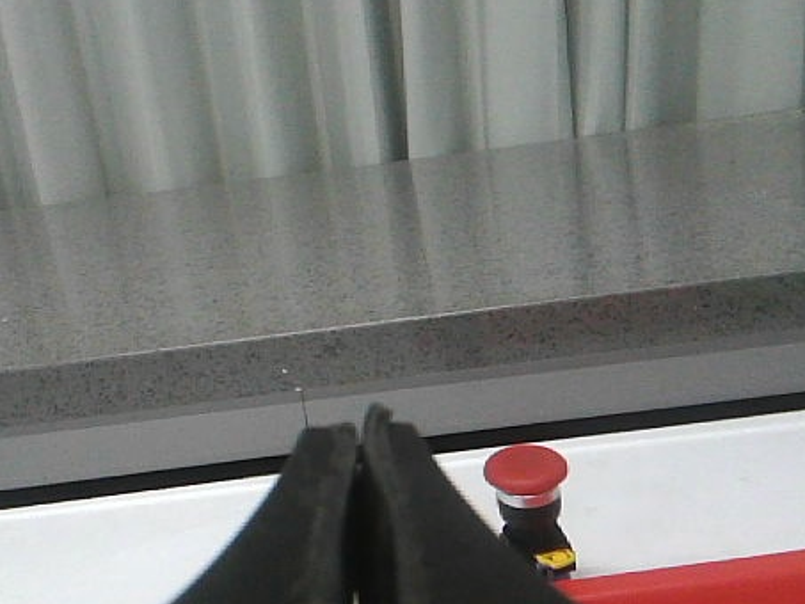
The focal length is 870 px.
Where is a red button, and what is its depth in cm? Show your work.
Location: (523, 469)
Opposite edges: (484, 469), (567, 469)
Size in pixels = 567 - 484 = 83 px
True size ≈ 3.8 cm
Distance = focal length × true size / size in pixels = 870 × 3.8 / 83 = 39.8 cm
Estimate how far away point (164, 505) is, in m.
0.565
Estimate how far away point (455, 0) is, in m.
1.176
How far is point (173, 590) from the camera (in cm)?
47.5
